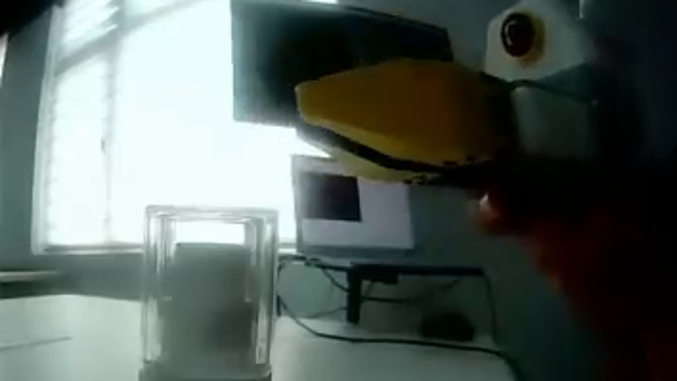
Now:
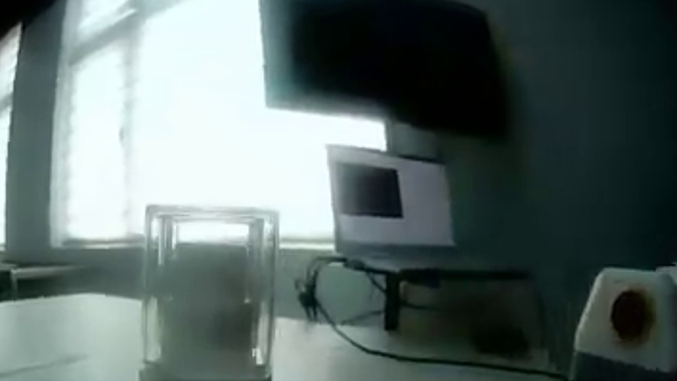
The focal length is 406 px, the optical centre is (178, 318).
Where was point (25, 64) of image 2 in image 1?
[10, 75]
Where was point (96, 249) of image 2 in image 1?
[77, 255]
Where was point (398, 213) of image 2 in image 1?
[357, 217]
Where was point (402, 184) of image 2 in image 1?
[361, 191]
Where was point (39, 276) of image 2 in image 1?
[22, 280]
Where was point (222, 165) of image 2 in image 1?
[197, 175]
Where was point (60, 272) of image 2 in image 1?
[42, 277]
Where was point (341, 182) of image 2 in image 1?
[304, 189]
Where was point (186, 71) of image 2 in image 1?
[165, 85]
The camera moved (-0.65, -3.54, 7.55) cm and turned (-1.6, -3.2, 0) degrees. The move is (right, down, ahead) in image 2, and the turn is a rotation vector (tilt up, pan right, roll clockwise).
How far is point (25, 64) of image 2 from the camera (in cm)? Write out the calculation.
Match in image 1: (10, 75)
Lens distortion: too large to triangulate
Depth by eye ≈ 225.9 cm
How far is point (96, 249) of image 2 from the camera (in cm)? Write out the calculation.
Match in image 1: (77, 255)
Lens distortion: small
Corrected for the turn = (77, 255) rotated by (1.6, 3.2, 0) degrees = (100, 244)
Shift in y = 244 - 249 = -5 px, too small to triangulate
Depth by eye ≈ 191.4 cm
